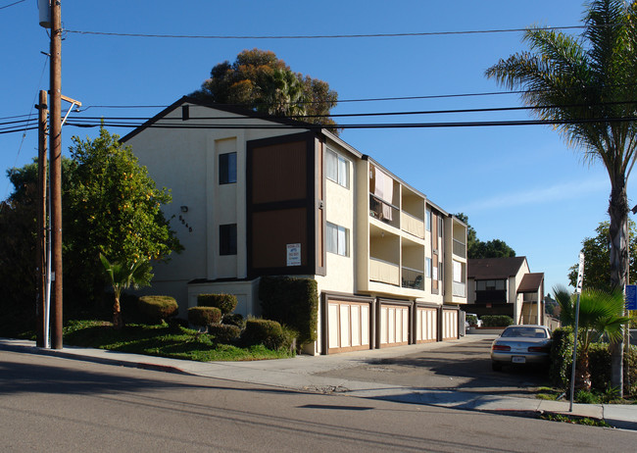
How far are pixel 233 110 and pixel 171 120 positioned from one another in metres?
3.33

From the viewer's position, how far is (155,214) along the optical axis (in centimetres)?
2278

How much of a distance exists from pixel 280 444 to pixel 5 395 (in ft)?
16.1

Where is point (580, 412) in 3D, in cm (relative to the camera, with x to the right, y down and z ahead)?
(494, 350, 1132)

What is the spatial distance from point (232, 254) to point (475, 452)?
17.3 metres

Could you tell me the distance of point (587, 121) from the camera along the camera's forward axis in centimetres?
1342

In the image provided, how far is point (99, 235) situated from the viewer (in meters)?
21.0

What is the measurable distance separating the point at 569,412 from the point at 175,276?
1775 cm

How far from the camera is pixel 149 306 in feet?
65.4

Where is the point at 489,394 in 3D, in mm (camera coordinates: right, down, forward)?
(3787, 3722, 13289)

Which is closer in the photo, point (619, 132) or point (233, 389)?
point (233, 389)

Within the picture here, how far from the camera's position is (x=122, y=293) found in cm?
2548

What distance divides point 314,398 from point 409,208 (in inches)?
974

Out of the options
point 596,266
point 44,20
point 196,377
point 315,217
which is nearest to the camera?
point 196,377

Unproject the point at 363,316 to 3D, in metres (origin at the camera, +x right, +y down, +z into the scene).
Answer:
(1.94, 3.90, 26.09)

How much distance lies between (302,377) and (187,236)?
1173 cm

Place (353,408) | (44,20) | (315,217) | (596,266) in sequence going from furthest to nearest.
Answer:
(596,266) > (315,217) > (44,20) > (353,408)

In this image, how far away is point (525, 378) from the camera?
16469 millimetres

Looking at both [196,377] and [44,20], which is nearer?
[196,377]

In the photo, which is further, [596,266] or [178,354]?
[596,266]

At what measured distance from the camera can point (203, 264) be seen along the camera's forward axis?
24.6m

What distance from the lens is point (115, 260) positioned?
21.0 metres

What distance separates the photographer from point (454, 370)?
722 inches
